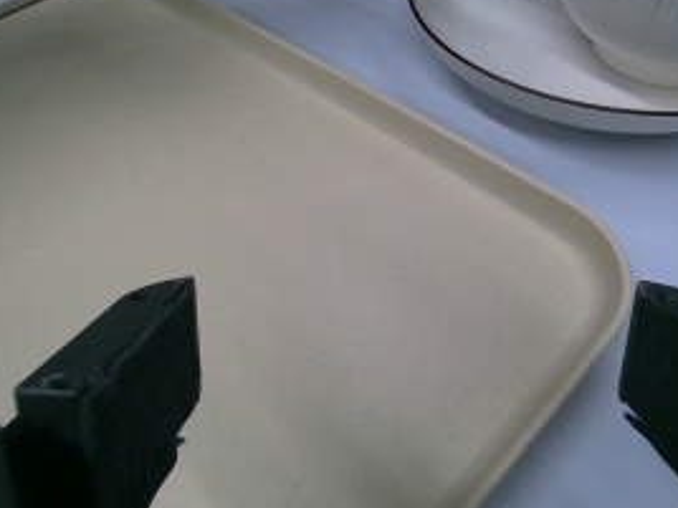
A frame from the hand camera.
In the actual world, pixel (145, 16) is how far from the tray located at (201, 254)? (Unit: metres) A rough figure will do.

Straight line: 0.17 metres.

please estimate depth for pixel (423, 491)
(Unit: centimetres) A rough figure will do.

14 centimetres or so.

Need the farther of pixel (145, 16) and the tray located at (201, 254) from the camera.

Pixel (145, 16) is farther.

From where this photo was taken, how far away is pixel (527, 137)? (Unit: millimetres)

I'd estimate 225 millimetres.

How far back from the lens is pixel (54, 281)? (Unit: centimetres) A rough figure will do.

Roughly 20 centimetres.

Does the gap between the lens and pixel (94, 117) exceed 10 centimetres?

Yes

